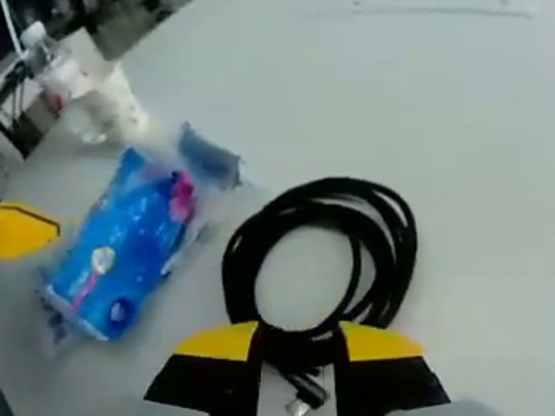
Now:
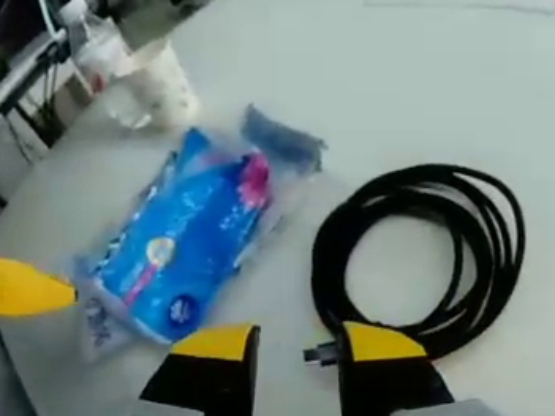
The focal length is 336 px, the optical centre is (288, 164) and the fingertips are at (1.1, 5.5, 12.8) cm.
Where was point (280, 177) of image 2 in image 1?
[206, 192]
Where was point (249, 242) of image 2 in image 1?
[175, 251]
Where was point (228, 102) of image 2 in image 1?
[172, 118]
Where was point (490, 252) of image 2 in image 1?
[392, 256]
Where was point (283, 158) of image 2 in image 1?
[209, 174]
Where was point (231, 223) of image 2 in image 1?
[161, 234]
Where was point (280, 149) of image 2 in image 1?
[207, 165]
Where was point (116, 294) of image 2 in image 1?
[65, 299]
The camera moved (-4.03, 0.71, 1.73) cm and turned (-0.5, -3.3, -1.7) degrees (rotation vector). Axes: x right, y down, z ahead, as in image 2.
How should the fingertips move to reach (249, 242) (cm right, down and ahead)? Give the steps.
In image 1: (175, 251)
Lens distortion: too large to triangulate
Depth ~ 19.3 cm
Right of the camera = (x - centre x) * depth / focal length = (249 - 288) * 19.3 / 336 = -2.2 cm
Down from the camera = (y - centre y) * depth / focal length = (242 - 164) * 19.3 / 336 = 4.5 cm
Offset = (right, down, depth) - fingertips = (-2.2, 4.5, 19.3) - (1.1, 5.5, 12.8) = (-3.3, -1.0, 6.5) cm
Would closing now pinch that exact spot? no
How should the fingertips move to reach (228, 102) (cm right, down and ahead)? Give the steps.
In image 1: (172, 118)
Lens distortion: too large to triangulate
Depth ~ 34.1 cm
Right of the camera ~ -6.2 cm
Down from the camera ~ -6.5 cm
Offset = (right, down, depth) - fingertips = (-6.2, -6.5, 34.1) - (1.1, 5.5, 12.8) = (-7.3, -12.0, 21.3) cm
Would closing now pinch that exact spot? no
